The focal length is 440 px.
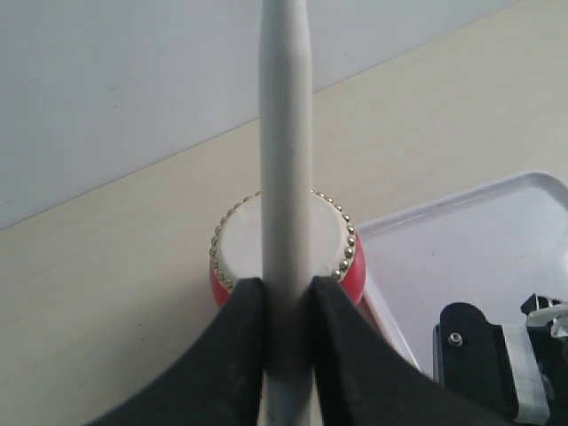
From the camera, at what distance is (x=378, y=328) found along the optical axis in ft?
1.31

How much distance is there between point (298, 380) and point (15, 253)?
0.54m

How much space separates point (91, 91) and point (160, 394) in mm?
508

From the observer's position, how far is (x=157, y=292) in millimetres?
464

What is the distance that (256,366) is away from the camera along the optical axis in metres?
0.09

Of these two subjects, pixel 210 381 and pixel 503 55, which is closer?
pixel 210 381

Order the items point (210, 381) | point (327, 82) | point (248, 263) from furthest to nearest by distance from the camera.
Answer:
point (327, 82), point (248, 263), point (210, 381)

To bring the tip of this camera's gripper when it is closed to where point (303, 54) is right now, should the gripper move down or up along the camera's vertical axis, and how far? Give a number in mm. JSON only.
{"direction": "up", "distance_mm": 63}

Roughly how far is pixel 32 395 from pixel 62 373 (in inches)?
1.17

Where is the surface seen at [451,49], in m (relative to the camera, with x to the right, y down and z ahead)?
(0.272, -0.232, 0.709)

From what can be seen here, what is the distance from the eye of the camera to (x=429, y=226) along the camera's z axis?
1.557ft

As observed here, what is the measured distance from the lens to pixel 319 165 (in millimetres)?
566

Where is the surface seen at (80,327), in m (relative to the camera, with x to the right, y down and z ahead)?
(-0.205, 0.136, 0.447)

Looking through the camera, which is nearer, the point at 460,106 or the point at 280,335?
the point at 280,335

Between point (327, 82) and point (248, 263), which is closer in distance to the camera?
point (248, 263)

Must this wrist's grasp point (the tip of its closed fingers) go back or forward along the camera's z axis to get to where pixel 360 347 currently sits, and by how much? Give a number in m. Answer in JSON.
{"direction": "back", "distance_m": 0.039}

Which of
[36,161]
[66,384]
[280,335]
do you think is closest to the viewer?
[280,335]

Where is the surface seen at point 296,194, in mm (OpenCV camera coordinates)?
(3, 0, 104)

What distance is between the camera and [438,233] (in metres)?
0.47

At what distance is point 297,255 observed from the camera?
106mm

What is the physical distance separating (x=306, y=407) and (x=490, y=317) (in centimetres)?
34.6

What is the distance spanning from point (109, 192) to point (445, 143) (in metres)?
0.44

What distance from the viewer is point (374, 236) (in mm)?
476

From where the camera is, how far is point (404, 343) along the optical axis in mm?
387

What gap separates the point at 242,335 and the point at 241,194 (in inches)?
18.32

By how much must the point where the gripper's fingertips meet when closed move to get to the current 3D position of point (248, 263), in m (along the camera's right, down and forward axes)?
(-0.028, 0.023, 0.223)

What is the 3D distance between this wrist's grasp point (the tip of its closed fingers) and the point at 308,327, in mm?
13
